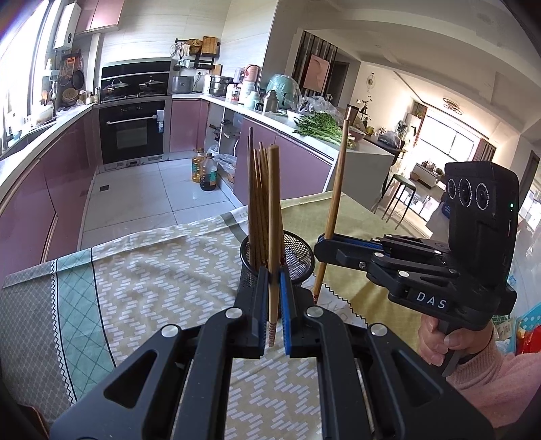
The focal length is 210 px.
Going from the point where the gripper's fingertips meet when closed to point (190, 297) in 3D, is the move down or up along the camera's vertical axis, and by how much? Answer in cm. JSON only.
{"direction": "down", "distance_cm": 7.6}

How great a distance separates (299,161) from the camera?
3.179 ft

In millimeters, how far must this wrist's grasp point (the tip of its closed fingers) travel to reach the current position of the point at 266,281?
26

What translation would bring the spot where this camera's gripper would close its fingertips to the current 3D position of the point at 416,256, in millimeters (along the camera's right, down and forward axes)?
(124, -3, 16)

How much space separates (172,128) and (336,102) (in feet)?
11.16

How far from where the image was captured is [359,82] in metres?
3.61

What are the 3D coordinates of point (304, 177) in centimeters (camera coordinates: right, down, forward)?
(15.1, -19.6, 95.7)

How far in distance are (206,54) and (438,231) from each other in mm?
4438

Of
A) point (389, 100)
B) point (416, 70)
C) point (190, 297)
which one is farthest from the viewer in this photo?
point (389, 100)

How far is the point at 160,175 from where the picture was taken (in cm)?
191.1

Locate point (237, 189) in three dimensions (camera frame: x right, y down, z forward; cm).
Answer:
(-28.0, -23.4, 162.0)

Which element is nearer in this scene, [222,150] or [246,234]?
[246,234]

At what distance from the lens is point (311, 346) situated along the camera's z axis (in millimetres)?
65

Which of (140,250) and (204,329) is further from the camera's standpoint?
(140,250)

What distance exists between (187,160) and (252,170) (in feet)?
7.72

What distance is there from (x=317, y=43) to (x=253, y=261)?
413.1 centimetres

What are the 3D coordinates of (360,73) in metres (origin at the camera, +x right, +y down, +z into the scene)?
(1.941, -3.227, 3.471)

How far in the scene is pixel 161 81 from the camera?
1772 mm

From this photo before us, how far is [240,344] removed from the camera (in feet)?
0.22

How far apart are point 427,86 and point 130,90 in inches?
236.89

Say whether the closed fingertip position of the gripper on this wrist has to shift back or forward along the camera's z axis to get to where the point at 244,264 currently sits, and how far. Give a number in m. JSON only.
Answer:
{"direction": "forward", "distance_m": 0.089}

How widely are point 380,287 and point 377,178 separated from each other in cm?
93.7

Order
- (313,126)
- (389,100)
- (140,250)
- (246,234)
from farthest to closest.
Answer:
1. (389,100)
2. (313,126)
3. (246,234)
4. (140,250)

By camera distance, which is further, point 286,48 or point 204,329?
point 286,48

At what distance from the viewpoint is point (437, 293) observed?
8.8 cm

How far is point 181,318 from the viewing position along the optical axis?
235mm

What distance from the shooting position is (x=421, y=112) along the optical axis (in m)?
4.95
